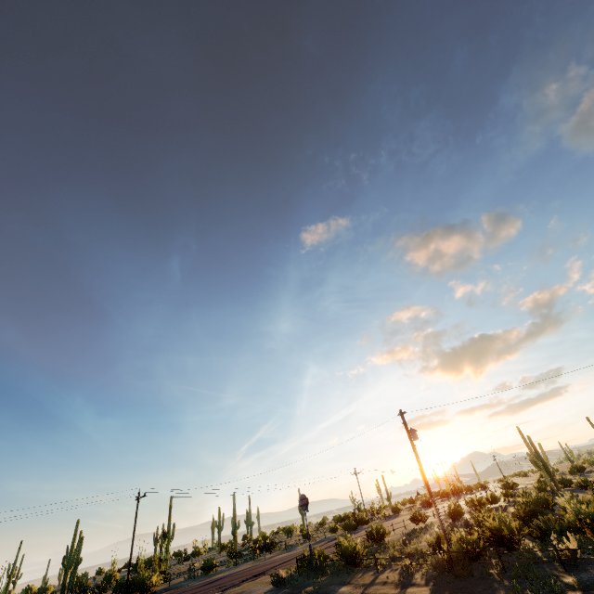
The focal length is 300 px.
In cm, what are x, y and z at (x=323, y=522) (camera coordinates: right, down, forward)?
(683, 5835, 7669)

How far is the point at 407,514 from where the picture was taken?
2188 inches

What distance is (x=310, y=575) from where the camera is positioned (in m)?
20.9

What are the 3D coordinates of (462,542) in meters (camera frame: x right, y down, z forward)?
(9.19, 13.61, 16.47)

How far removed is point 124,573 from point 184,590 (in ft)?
163

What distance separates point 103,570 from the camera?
225 ft

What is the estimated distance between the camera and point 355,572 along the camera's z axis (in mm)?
19438

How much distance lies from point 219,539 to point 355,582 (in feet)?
166

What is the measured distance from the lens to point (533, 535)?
17.2m

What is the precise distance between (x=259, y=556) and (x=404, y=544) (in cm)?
2325

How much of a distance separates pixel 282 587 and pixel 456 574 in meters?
11.2

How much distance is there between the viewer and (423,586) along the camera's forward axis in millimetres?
14219

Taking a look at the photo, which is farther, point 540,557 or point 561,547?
point 540,557

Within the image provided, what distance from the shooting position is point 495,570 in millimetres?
14469

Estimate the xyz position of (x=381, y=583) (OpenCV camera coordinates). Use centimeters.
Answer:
(453, 1528, 1585)

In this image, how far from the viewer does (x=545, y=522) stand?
703 inches

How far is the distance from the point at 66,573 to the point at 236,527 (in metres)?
21.4

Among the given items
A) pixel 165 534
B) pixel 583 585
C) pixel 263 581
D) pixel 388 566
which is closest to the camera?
pixel 583 585

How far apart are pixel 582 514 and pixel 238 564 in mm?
33131

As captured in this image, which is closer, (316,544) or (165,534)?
(316,544)

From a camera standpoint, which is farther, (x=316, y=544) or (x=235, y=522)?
(x=235, y=522)

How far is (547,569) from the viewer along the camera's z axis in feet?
43.4

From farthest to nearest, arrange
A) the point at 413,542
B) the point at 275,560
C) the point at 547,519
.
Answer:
the point at 275,560
the point at 413,542
the point at 547,519
